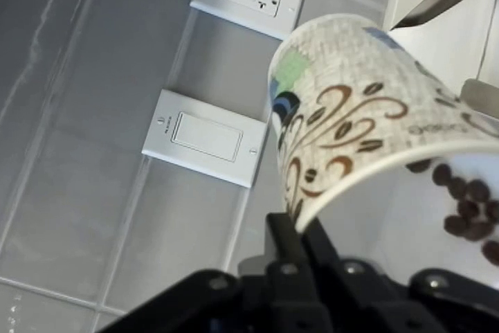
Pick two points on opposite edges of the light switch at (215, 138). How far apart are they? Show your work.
Actual size ≈ 6.7 cm
Edge pixels: (176, 126), (237, 146)
Size in pixels = √((237 − 176)² + (146 − 126)²) = 64 px
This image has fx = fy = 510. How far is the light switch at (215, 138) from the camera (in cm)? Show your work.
Distance = focal length × actual size ÷ size in pixels = 510 × 6.7 ÷ 64 = 53.4 cm
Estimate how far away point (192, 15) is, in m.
0.56
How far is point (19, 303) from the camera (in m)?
0.47
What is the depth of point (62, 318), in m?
0.48
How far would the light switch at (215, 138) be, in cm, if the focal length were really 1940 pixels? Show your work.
Distance = focal length × actual size ÷ size in pixels = 1940 × 6.7 ÷ 64 = 203.1 cm
